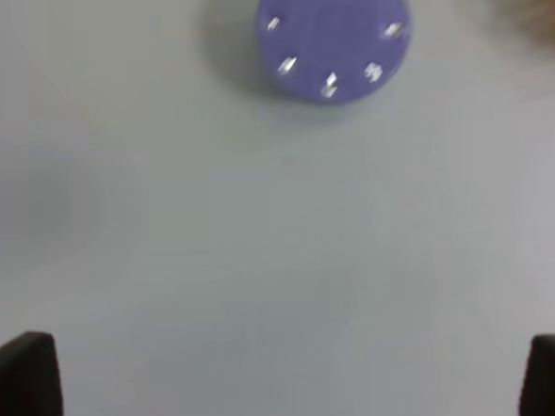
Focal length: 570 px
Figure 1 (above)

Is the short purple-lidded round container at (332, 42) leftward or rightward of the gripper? Right
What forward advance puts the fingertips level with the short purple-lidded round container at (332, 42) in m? 0.211 metres
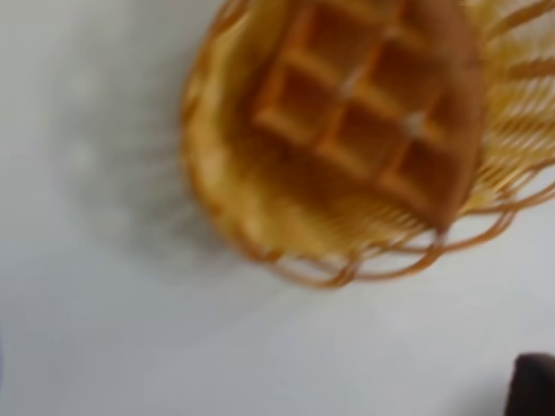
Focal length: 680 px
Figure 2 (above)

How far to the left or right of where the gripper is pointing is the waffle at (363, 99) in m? Right 0.045 metres
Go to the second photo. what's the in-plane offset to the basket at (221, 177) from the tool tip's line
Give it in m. Right 0.005 metres, then up 0.001 metres
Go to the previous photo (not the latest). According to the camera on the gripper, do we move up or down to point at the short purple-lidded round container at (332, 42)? Up
